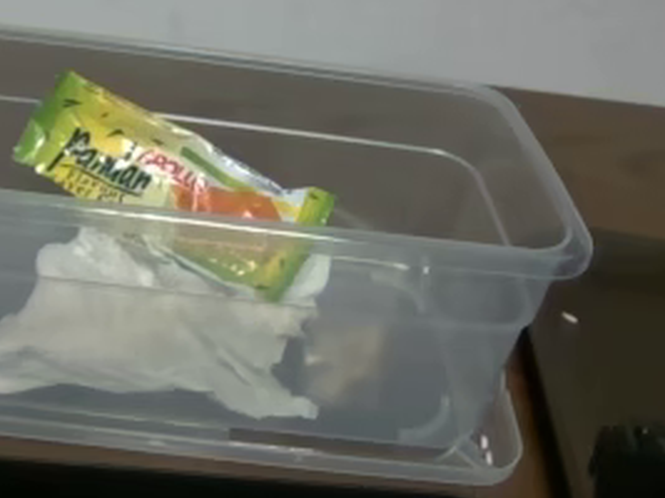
If I'm looking through this camera, how far away is the spot at pixel 153,230? Report lengths in centimeters. No need to be exact. Say it as you would aloud.
twenty-four centimetres

Based on this photo, what's the distance between the spot at pixel 554,93 and the spot at pixel 432,195? Report lengths in centimeters. No need to be exact. Say it as you would aloud.
thirty centimetres

What depth does the camera see the spot at pixel 295,436 at? Report lengths in centimeters. No need to be exact. Say it as you would aloud.
thirty-one centimetres

The spot at pixel 155,148 vs the spot at pixel 439,68, which is nearer the lens?
the spot at pixel 155,148

depth from camera for the spot at pixel 227,444
Report lengths in centimeters. No need to be exact. Say it as you would aloud.
thirty centimetres

what depth is the spot at pixel 432,195 at
Report lengths in centimeters. No need to be exact. Say it as you would aloud.
thirty-eight centimetres

Give me the depth of the spot at pixel 554,93. Report lengths in centimeters. No need to be exact. Say it as you would aloud.
sixty-four centimetres

